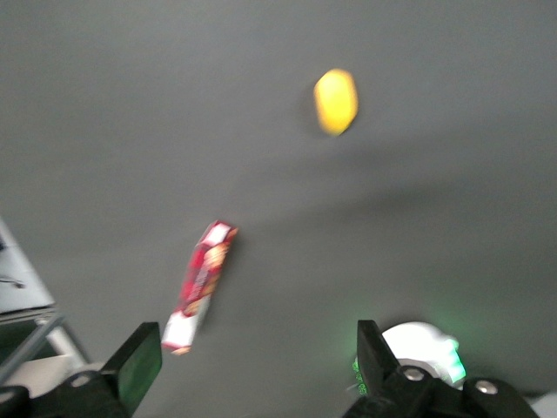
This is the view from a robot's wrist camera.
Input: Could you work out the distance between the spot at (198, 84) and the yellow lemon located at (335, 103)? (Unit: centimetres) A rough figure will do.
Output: 18 centimetres
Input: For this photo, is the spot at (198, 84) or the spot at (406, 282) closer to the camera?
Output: It looks like the spot at (198, 84) is nearer.
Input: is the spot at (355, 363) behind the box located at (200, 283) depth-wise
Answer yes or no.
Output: Yes
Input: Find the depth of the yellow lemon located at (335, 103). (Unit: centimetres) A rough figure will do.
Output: Roughly 41 centimetres.
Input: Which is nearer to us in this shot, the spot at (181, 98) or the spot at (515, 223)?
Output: Pretty sure it's the spot at (181, 98).
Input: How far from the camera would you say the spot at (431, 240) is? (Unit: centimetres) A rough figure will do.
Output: Depth: 53 centimetres.
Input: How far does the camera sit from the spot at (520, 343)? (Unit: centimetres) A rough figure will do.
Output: Around 60 centimetres.
